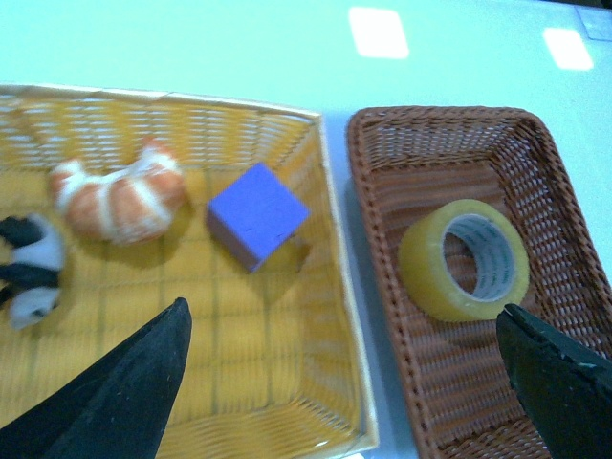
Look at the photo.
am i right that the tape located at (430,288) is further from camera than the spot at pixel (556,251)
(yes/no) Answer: no
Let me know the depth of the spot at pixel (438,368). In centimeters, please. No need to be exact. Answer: about 35 centimeters
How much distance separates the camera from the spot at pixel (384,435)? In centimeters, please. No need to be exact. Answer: about 33 centimeters
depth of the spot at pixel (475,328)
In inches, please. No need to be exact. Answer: about 15 inches
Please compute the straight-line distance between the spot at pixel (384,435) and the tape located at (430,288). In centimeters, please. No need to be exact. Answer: about 13 centimeters
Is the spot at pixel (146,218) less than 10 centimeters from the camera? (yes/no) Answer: no
